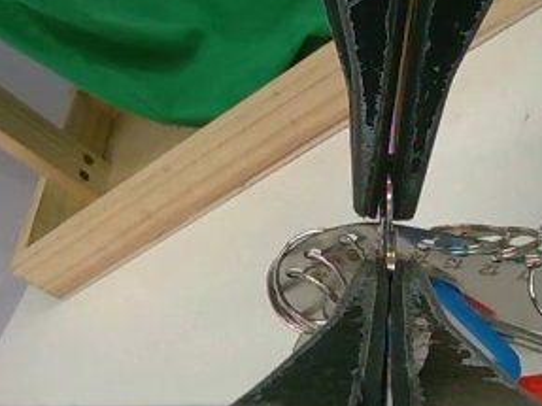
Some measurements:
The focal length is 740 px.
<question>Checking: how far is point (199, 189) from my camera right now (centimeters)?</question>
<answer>54.7 cm.</answer>
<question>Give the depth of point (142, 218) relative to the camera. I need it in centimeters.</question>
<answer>56.9 cm.</answer>
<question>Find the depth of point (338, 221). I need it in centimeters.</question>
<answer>45.0 cm.</answer>
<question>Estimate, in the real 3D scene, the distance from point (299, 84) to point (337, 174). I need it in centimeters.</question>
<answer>6.3 cm.</answer>
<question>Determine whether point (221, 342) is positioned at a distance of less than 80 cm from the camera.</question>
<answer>Yes.</answer>
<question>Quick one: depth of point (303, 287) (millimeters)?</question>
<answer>175 mm.</answer>
